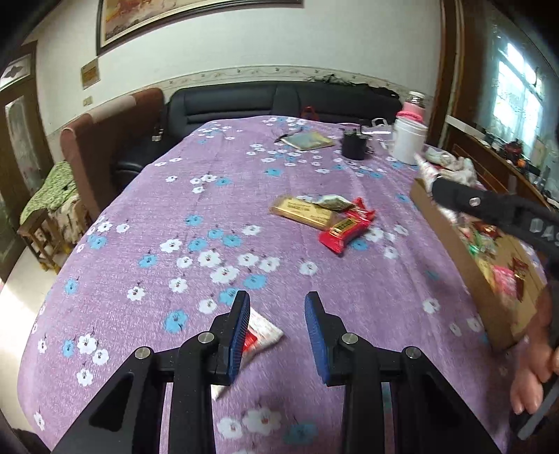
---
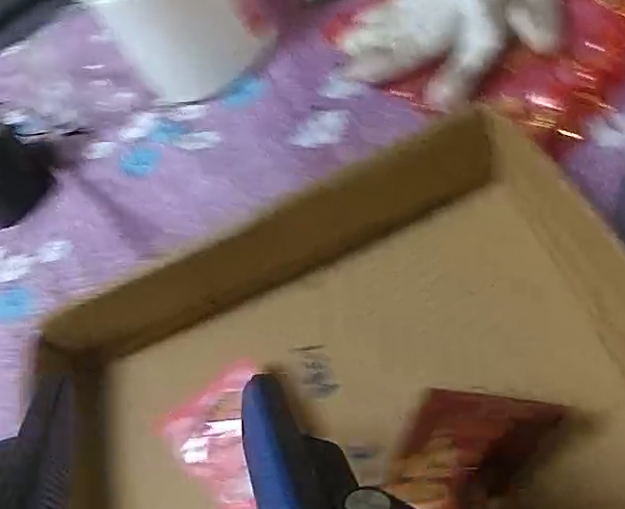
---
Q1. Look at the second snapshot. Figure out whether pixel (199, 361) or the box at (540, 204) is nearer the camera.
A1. the box at (540, 204)

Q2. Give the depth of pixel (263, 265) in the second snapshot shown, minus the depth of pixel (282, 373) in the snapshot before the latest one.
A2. 9.0cm

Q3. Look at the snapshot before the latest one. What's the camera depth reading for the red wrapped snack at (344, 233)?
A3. 23.1cm

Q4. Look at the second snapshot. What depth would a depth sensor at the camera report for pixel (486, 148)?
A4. 22.2cm

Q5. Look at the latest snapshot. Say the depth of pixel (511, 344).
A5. 19.3cm

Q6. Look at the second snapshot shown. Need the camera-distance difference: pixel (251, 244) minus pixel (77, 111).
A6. -16.7cm

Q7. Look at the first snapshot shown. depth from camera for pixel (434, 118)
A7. 111.3cm

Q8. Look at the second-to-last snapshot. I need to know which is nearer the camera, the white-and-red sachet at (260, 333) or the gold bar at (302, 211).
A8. the white-and-red sachet

